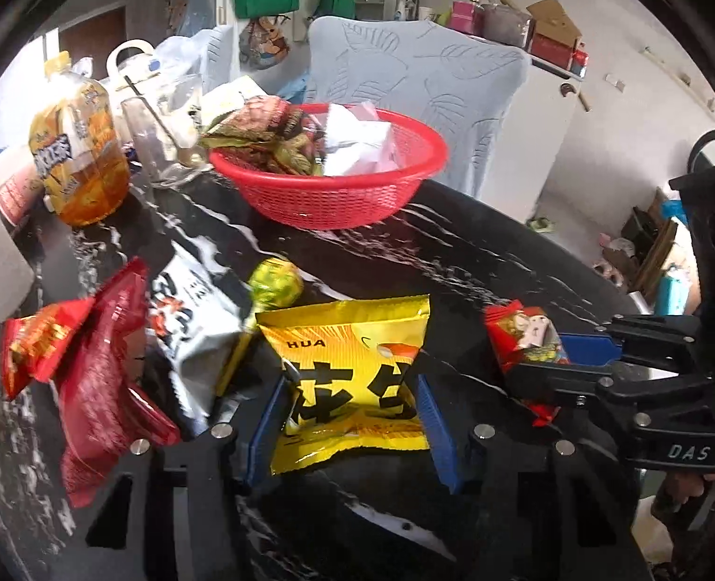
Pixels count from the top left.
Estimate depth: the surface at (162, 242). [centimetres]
Approximately 18.7 cm.

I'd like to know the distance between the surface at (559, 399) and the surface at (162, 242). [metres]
Estimated: 0.269 m.

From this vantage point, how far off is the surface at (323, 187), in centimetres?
14.0 cm from the camera.

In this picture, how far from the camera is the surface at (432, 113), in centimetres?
It's 43.3 cm away.

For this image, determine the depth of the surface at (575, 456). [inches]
Somewhere near 2.1 in.

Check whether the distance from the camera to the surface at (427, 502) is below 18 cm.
yes

